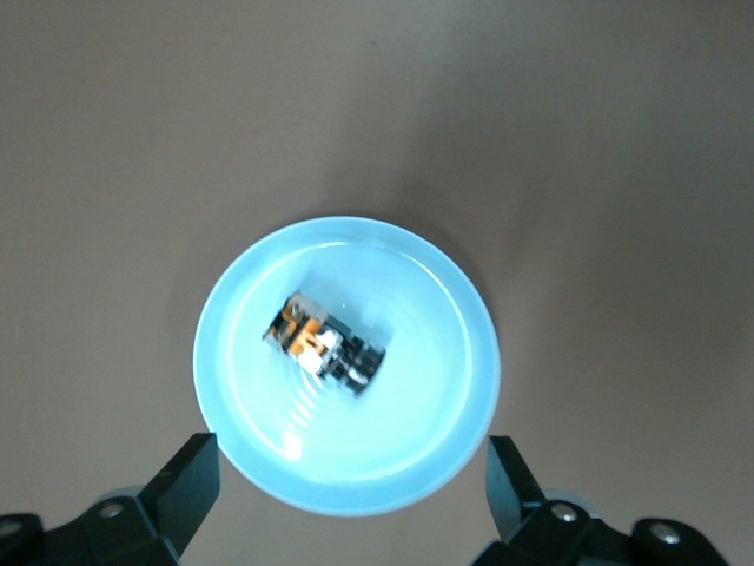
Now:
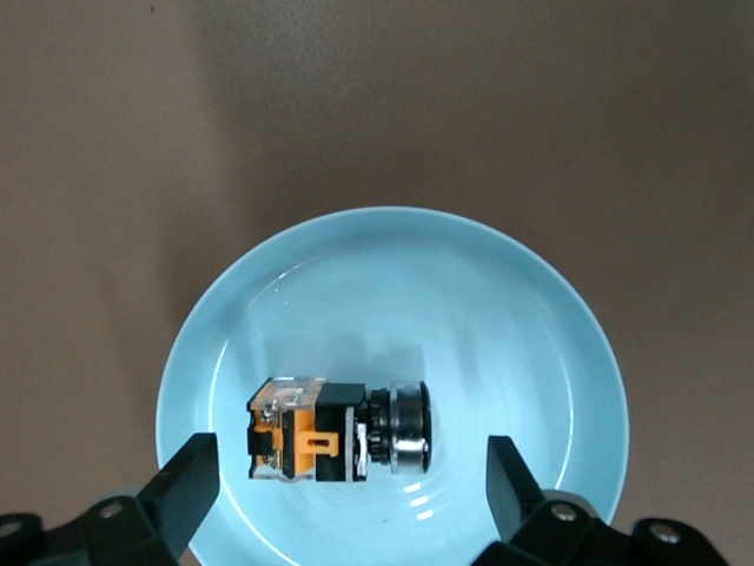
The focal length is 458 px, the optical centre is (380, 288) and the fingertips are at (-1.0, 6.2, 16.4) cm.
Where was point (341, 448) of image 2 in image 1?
[321, 354]
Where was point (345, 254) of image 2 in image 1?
[385, 251]
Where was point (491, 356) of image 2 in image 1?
[429, 359]
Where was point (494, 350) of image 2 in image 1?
[433, 356]
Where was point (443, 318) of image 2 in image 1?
[417, 322]
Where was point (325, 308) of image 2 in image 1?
[355, 273]
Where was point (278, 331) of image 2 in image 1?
[319, 269]
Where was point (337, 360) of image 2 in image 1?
[343, 306]
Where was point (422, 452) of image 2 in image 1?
[361, 384]
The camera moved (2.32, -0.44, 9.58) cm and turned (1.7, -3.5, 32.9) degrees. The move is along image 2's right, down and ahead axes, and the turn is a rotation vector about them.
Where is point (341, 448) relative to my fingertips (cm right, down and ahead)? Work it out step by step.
In image 1: (321, 354)
Lens distortion: small
With the camera's turn undone = (321, 354) rotated by (-1.7, 3.5, -32.9) degrees = (397, 381)
Shift in y = 381 - 448 = -67 px
Pixels from centre = 381 - 288 = 93 px
Depth = (focal length * move down - pixels from centre * move ahead) / shift = (458 * (-0.44) - 93 * 9.58) / (-67) = (-201.52 - 890.94) / (-67) = -1092.46 / (-67) = 16.3 cm
Right of the camera = (x - centre x) * depth / focal length = (341 - 380) * 16.3 / 458 = -1.4 cm
Down from the camera = (y - centre y) * depth / focal length = (448 - 288) * 16.3 / 458 = 5.7 cm
Offset = (right, down, depth) - fingertips = (-1.4, 5.7, 16.3) - (-1.0, 6.2, 16.4) = (-0.4, -0.5, -0.1) cm
Is that point where the fingertips would close? yes
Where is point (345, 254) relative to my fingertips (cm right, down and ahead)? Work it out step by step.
In image 1: (385, 251)
Lens distortion: small
With the camera's turn undone = (385, 251) rotated by (-1.7, 3.5, -32.9) degrees = (394, 259)
Shift in x = 394 - 345 = 49 px
Pixels from centre = 394 - 380 = 14 px
Depth = (focal length * move right - pixels from centre * move ahead) / shift = (458 * 2.32 - 14 * 9.58) / 49 = (1062.56 - 134.12) / 49 = 928.44 / 49 = 18.9 cm
Right of the camera = (x - centre x) * depth / focal length = (345 - 380) * 18.9 / 458 = -1.4 cm
Down from the camera = (y - centre y) * depth / focal length = (254 - 288) * 18.9 / 458 = -1.4 cm
Offset = (right, down, depth) - fingertips = (-1.4, -1.4, 18.9) - (-1.0, 6.2, 16.4) = (-0.4, -7.6, 2.5) cm
Is that point where the fingertips would close? no
